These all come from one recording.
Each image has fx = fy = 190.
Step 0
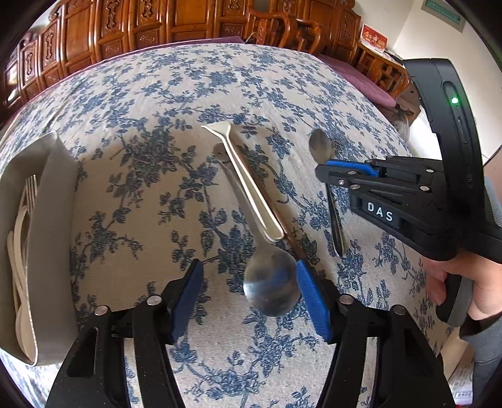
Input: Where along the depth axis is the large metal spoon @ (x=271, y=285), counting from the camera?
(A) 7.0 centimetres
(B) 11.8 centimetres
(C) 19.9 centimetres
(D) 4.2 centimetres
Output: B
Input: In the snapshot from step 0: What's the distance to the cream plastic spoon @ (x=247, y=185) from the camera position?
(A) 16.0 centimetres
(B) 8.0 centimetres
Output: A
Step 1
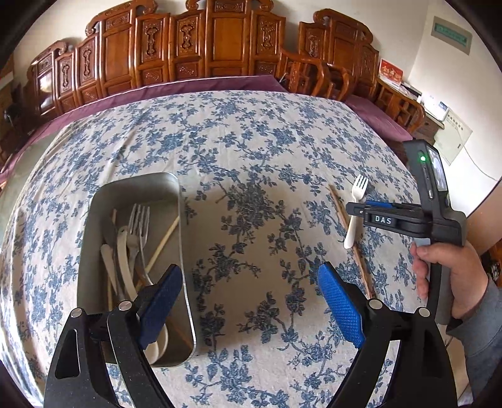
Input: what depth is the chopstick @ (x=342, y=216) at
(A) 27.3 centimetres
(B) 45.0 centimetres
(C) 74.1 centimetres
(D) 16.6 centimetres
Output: A
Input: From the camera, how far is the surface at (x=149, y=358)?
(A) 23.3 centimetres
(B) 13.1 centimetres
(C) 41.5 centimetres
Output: B
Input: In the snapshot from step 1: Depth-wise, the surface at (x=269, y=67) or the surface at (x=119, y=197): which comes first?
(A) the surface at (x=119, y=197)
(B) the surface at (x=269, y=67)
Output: A
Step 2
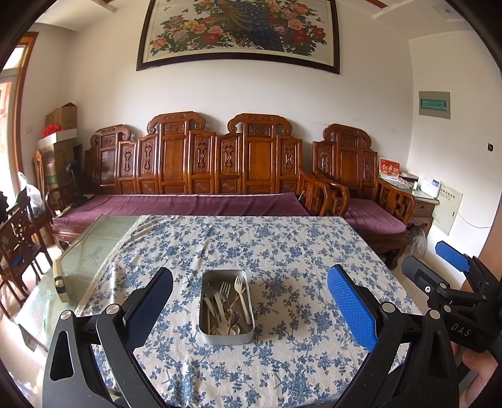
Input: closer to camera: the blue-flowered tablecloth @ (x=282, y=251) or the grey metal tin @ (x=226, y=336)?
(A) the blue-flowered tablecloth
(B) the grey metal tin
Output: B
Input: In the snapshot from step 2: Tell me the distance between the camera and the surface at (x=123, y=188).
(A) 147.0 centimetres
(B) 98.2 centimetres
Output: A
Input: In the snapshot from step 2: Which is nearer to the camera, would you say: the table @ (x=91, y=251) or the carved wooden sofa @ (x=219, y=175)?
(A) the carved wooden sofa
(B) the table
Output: B
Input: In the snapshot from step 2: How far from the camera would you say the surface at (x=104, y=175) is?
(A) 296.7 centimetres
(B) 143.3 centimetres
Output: B
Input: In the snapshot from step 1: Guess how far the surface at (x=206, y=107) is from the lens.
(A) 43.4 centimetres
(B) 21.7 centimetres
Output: A
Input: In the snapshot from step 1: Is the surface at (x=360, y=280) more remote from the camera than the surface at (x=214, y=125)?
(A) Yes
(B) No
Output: B
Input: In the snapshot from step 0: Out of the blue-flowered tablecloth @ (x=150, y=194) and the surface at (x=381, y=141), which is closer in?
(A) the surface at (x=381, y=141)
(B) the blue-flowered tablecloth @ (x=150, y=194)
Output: B
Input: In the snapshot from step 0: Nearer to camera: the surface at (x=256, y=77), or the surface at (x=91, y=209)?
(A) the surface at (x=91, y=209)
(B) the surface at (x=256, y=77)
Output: A
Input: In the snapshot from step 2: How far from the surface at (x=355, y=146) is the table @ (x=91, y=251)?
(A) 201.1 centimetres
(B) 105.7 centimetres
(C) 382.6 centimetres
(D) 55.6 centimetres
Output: A
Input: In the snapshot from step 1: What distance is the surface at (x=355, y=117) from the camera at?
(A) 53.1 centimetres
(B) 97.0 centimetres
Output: A
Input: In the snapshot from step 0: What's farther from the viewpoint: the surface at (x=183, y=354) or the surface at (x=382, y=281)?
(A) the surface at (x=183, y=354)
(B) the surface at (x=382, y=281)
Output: B
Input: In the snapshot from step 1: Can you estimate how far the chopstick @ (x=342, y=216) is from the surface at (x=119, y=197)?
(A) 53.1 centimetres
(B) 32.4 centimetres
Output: B
